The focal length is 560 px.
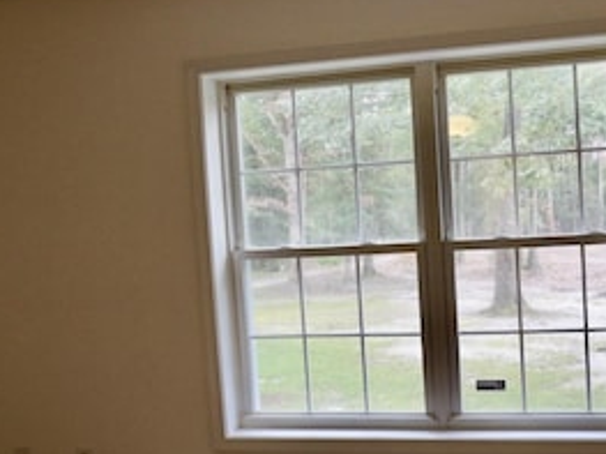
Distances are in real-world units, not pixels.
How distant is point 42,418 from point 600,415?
91.9 inches

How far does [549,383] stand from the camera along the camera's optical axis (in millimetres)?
1959

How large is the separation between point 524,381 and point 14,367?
85.5 inches

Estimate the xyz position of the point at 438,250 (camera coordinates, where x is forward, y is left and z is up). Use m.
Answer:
(2.13, -0.55, -0.09)

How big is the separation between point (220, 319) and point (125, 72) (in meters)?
1.07

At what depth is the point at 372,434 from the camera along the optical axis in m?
2.18

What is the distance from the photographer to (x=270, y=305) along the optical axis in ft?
8.14

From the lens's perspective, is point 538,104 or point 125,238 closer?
point 538,104

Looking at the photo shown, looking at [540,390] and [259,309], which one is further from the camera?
[259,309]

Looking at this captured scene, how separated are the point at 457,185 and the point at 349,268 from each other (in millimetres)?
563

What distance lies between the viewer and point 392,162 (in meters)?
2.23

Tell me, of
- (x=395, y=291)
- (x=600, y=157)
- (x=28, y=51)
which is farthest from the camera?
(x=28, y=51)

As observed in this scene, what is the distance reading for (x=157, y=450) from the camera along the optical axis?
8.37ft

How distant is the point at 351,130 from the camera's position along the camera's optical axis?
230 cm

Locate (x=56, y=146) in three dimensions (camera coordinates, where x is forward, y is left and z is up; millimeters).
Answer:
(2712, 937, 328)

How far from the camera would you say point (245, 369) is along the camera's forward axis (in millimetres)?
2507

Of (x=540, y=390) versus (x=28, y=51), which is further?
(x=28, y=51)

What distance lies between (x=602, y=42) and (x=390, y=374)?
153 cm

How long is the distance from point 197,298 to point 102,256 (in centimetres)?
45

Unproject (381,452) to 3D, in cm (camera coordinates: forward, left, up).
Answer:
(215, -32, -88)

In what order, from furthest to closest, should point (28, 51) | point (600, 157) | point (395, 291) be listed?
point (28, 51) → point (395, 291) → point (600, 157)

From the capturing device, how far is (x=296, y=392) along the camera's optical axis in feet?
7.98

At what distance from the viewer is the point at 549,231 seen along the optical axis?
6.41 ft
